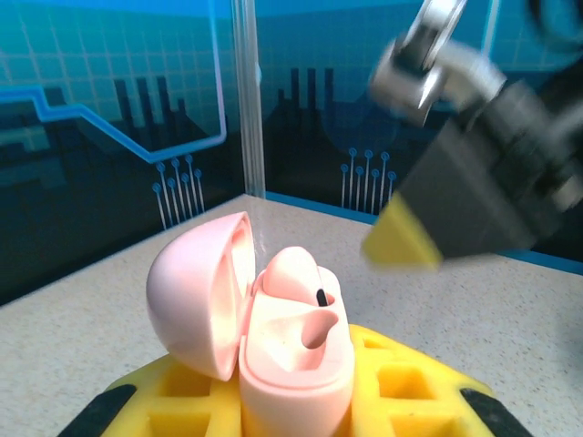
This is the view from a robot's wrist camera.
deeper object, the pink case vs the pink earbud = The pink earbud
